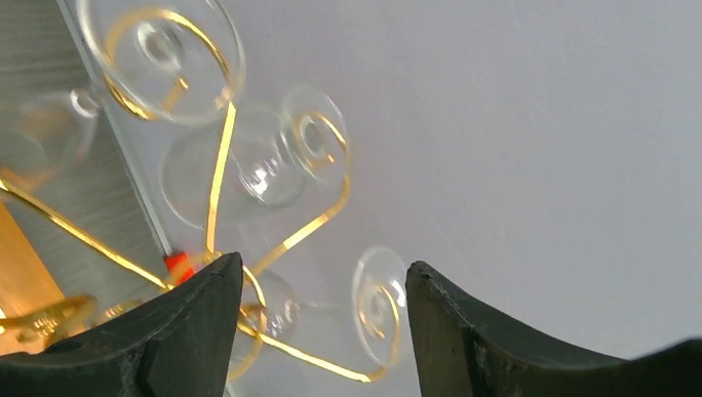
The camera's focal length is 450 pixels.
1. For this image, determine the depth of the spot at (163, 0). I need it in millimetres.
Approximately 435 mm.
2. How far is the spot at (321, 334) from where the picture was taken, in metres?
It's 0.499 m away.
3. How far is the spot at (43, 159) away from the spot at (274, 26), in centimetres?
~26.8 cm
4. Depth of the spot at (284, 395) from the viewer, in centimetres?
Close to 57.3 cm.
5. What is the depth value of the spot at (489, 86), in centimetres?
Maybe 32.4 cm.
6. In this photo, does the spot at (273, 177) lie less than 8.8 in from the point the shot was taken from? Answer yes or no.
no
